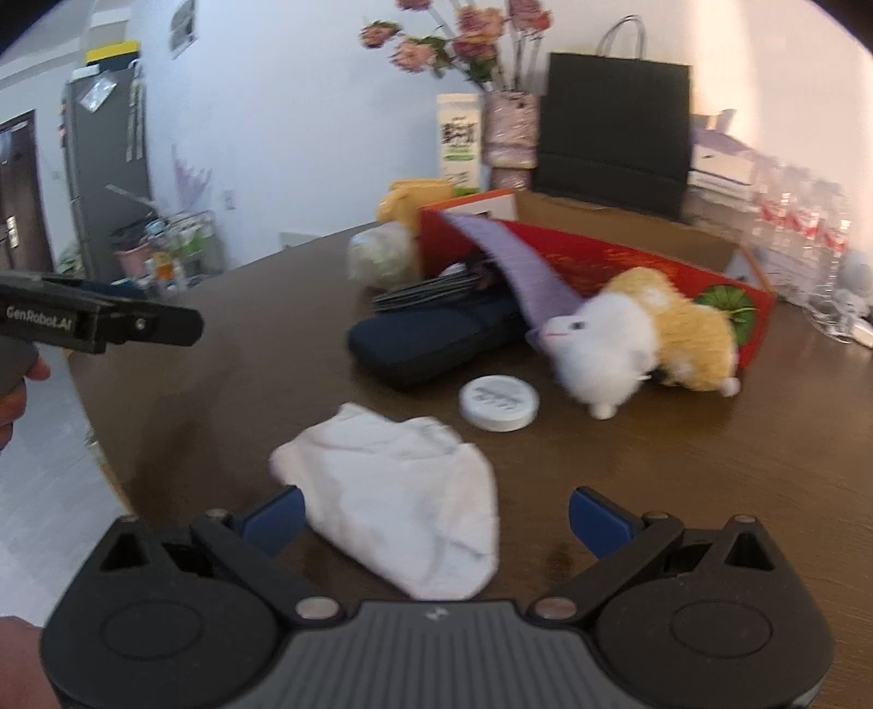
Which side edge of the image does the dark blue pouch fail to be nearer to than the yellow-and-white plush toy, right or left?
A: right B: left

A: right

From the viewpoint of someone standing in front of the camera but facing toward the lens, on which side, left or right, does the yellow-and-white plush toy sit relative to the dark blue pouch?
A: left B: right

A: left

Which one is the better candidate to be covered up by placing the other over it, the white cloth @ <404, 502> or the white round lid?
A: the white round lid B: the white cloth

A: the white round lid

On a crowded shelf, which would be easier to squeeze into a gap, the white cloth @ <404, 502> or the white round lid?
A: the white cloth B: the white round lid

B: the white round lid

